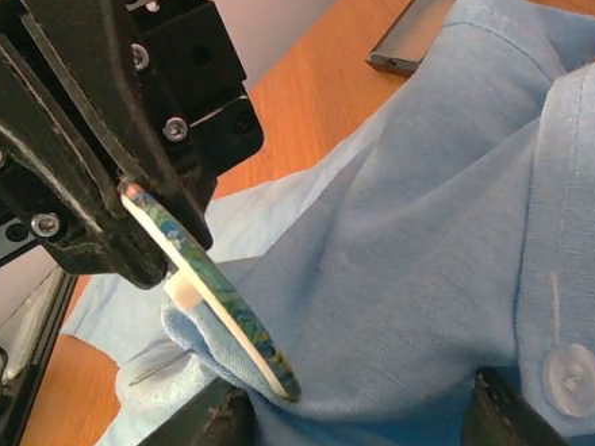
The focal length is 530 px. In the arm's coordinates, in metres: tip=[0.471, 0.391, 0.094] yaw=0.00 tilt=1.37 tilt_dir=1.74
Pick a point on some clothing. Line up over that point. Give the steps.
Clothing: pixel (437, 250)
Going straight down, the gripper lands at: (363, 387)
Offset right in the picture ≈ 0.022 m
Offset up in the picture ≈ 0.017 m
Picture right, in the arm's axes = (cos(yaw), sin(yaw)) = (cos(0.00), sin(0.00)) = (1.000, 0.000)
Picture up, in the arm's axes = (-sin(yaw), cos(yaw)) = (0.000, 1.000)
Move = offset right × picture right + offset up × picture up = 0.022 × (1.000, 0.000) + 0.017 × (0.000, 1.000) = (0.022, 0.017) m
Goal = tip + move = (0.471, 0.391) + (0.022, 0.017) = (0.493, 0.408) m
Length of the move = √(0.022² + 0.017²) = 0.028 m
Lined up to begin with (within 0.02 m)? 0.028 ≥ 0.02, so no
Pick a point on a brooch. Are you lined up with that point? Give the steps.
Brooch: pixel (214, 298)
Going straight down, the gripper lands at: (363, 387)
Offset right in the picture ≈ 0.005 m, ignoring height (the point only appears left of the landing spot because of the viewpoint)
Offset up in the picture ≈ -0.004 m
Picture right, in the arm's axes = (cos(yaw), sin(yaw)) = (cos(0.00), sin(0.00)) = (1.000, 0.000)
Picture up, in the arm's axes = (-sin(yaw), cos(yaw)) = (0.000, 1.000)
Move = offset right × picture right + offset up × picture up = 0.005 × (1.000, 0.000) + (-0.004) × (0.000, 1.000) = (0.005, -0.004) m
Goal = tip + move = (0.471, 0.391) + (0.005, -0.004) = (0.476, 0.387) m
Length of the move = √(0.005² + (-0.004)²) = 0.006 m
Lined up (within 0.02 m)? 0.006 < 0.02, so yes
